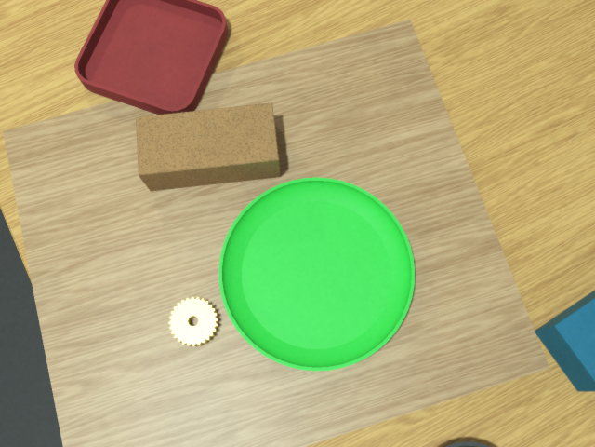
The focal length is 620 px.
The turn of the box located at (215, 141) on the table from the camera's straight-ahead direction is 85 deg.
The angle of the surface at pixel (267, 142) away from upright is 90 deg.
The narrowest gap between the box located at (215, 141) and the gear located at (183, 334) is 11 cm.
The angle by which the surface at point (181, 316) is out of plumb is 90 deg.
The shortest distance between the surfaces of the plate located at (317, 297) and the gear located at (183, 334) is 1 cm.
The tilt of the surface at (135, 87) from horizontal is 0 deg.
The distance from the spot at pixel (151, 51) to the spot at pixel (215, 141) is 14 cm.
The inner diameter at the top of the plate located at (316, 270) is 17 cm.
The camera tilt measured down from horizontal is 75 deg.
